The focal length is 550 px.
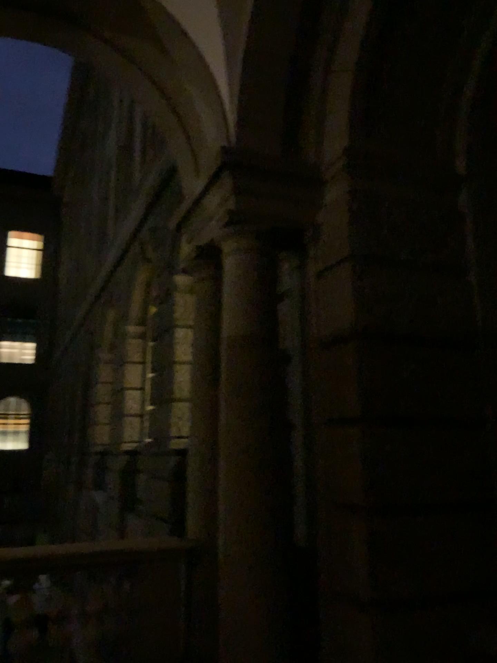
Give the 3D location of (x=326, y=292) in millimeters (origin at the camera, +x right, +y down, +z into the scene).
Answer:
(524, -211, 3695)

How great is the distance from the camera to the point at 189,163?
4.47 meters

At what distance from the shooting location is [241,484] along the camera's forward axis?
331 centimetres

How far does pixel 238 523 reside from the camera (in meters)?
3.27

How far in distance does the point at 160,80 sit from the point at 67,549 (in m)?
3.51

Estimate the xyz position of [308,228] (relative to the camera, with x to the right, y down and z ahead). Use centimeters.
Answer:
(43, -68, 391)

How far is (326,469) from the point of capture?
139 inches

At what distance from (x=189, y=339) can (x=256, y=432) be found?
1.20m

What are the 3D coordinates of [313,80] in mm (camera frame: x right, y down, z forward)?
(471, -1746, 3969)

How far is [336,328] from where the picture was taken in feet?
11.7

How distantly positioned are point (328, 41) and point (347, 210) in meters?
1.29

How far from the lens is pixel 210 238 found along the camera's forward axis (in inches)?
164

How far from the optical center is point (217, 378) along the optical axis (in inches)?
159

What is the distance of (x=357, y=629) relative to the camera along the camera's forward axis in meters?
3.08

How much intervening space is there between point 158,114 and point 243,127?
1.24m

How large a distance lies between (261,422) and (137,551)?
1.21 m

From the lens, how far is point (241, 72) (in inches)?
147
